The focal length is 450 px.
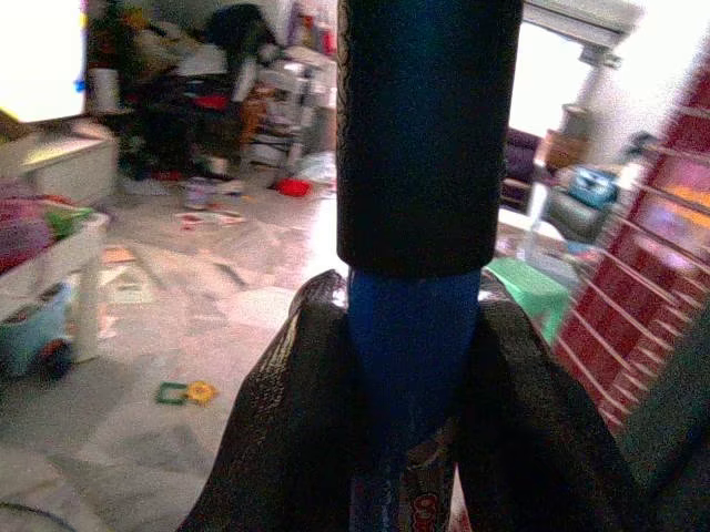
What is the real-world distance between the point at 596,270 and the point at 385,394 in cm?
63.7

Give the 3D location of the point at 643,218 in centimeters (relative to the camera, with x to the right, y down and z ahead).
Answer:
(35.6, -5.2, 55.3)

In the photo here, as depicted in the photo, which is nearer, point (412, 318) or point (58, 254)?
point (412, 318)

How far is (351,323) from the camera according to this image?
0.068 meters

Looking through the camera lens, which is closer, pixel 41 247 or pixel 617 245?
pixel 617 245

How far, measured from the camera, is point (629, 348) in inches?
20.74

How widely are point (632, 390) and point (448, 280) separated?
0.566m

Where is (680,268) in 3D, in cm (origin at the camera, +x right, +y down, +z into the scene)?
(35.1, 0.8, 48.4)

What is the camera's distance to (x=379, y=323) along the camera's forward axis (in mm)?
65

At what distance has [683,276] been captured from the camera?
18.88 inches

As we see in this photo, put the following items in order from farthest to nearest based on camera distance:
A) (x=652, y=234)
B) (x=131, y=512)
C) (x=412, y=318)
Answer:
(x=131, y=512)
(x=652, y=234)
(x=412, y=318)

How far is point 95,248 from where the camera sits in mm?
1055

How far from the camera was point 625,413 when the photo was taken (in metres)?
0.521

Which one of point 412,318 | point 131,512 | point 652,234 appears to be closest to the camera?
point 412,318

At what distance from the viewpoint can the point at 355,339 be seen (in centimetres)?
6.8

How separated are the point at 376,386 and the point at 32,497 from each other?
1064 millimetres

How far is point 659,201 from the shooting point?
538mm

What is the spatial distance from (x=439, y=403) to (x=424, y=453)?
1.1cm

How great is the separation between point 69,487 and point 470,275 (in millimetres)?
1076

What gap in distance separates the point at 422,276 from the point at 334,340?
1.6 cm

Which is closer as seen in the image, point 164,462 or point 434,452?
point 434,452

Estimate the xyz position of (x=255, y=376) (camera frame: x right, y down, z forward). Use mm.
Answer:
(-14, 17, 65)

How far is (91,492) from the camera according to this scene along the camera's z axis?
87.4cm
